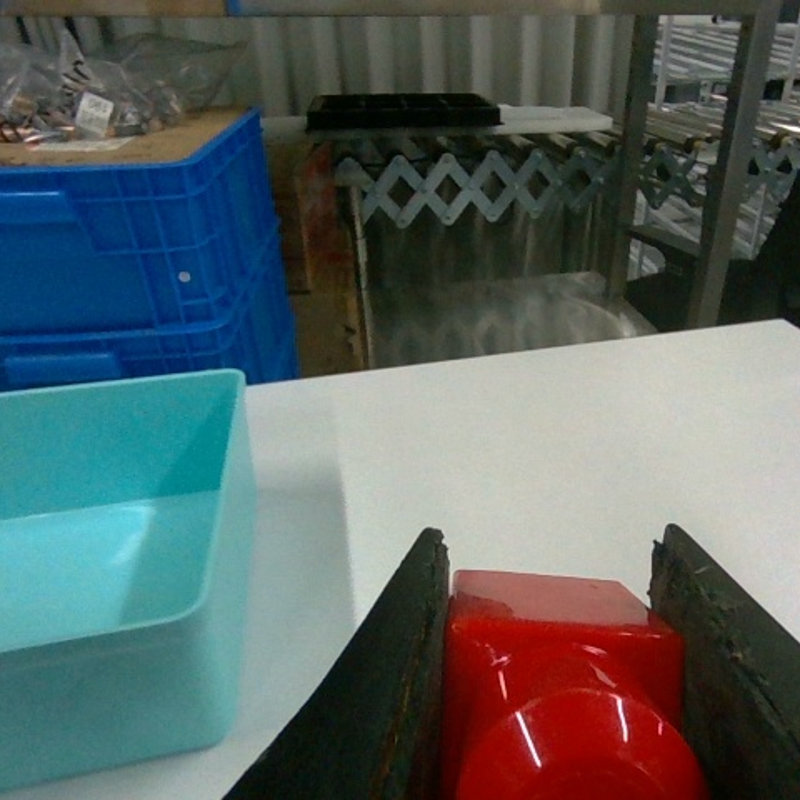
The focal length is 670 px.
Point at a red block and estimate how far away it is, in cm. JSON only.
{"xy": [562, 684], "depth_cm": 7.5}
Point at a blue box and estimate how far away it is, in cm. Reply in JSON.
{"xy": [94, 659], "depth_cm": 28.5}
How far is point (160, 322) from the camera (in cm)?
67.6
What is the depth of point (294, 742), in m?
0.064
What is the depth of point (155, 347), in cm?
68.3
